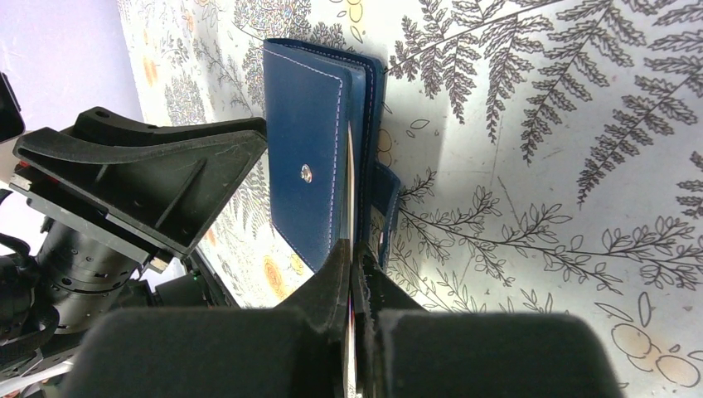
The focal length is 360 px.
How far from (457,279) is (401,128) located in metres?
0.063

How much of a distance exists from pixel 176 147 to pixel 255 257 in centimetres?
15.4

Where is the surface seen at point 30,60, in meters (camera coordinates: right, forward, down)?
(-0.471, 0.515, -0.206)

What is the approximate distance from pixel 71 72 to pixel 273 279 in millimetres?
517

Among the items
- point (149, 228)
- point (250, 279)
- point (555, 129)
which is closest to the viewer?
point (555, 129)

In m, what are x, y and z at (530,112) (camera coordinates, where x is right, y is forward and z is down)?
(0.049, 0.101, -0.026)

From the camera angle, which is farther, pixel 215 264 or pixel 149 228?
pixel 215 264

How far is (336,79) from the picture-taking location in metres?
0.131

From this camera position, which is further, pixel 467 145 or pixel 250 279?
pixel 250 279

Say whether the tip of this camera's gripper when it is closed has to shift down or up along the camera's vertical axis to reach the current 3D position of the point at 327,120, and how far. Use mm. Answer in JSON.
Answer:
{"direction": "up", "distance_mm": 51}

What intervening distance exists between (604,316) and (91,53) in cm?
71.1

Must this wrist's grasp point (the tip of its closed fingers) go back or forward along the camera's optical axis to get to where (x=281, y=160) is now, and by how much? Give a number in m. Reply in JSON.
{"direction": "forward", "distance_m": 0.035}

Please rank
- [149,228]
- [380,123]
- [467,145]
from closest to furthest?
[467,145] < [380,123] < [149,228]

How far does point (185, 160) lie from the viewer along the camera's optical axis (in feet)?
0.655

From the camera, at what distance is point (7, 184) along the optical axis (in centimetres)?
18.5

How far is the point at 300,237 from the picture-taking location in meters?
0.186

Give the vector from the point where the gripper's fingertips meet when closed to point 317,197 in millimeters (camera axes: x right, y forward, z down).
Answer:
(-16, 13, -21)

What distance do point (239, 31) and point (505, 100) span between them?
19.0 centimetres

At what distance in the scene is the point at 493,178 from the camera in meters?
0.115

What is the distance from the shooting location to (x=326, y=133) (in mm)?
145

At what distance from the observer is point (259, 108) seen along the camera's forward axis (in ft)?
0.777

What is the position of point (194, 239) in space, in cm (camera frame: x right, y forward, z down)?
(-9.6, 21.3, 2.1)

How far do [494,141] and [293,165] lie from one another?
96 millimetres

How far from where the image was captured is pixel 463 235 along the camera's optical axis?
0.131 metres

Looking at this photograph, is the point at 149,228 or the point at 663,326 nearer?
the point at 663,326

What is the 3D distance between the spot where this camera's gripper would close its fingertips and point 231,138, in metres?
0.100

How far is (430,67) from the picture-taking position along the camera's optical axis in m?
0.123
